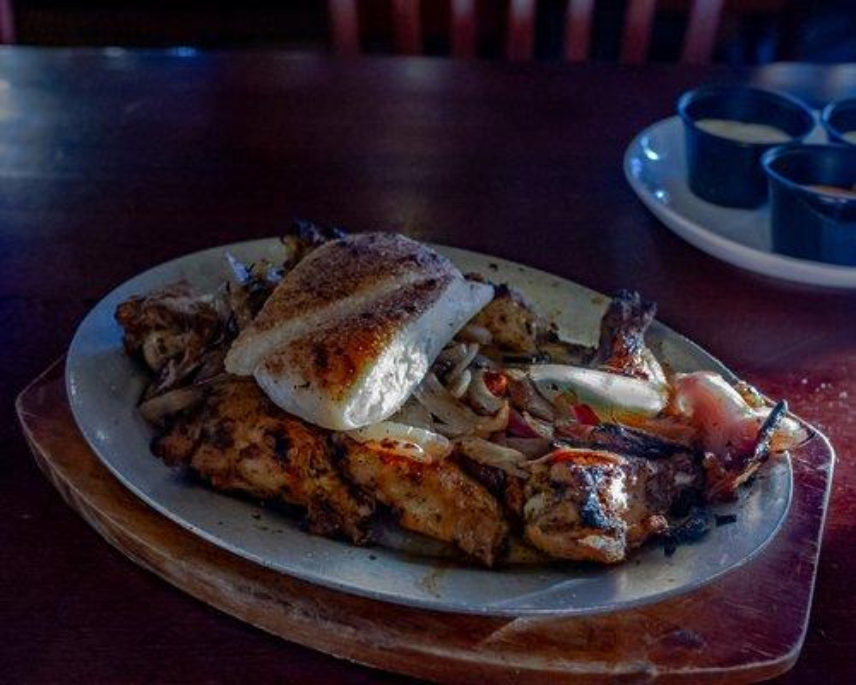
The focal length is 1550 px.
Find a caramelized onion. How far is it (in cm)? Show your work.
Pixel: (403, 440)
Edge pixels: (346, 432), (451, 451)
Apparent size = √((451 − 346)² + (451 − 432)²) = 107 px
Real size ≈ 3.9 cm
Depth = focal length × real size ÷ apparent size = 1550 × 3.9 ÷ 107 = 56.5 cm
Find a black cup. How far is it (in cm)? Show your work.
Pixel: (735, 156)
Edge pixels: (699, 196), (767, 91)
Apparent size = √((767 − 699)² + (196 − 91)²) = 125 px
Real size ≈ 6.5 cm
Depth = focal length × real size ÷ apparent size = 1550 × 6.5 ÷ 125 = 80.6 cm
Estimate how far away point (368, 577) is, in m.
0.54
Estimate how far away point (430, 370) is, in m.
0.60
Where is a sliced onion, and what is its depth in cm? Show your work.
Pixel: (600, 389)
Edge pixels: (529, 375), (665, 403)
Apparent size = √((665 − 529)² + (403 − 375)²) = 139 px
Real size ≈ 5.4 cm
Depth = focal length × real size ÷ apparent size = 1550 × 5.4 ÷ 139 = 60.2 cm
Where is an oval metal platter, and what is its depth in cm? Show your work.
Pixel: (401, 562)
Edge pixels: (72, 403), (755, 552)
Apparent size = √((755 − 72)² + (552 − 403)²) = 699 px
Real size ≈ 25.3 cm
Depth = focal length × real size ÷ apparent size = 1550 × 25.3 ÷ 699 = 56.1 cm
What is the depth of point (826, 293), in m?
0.75
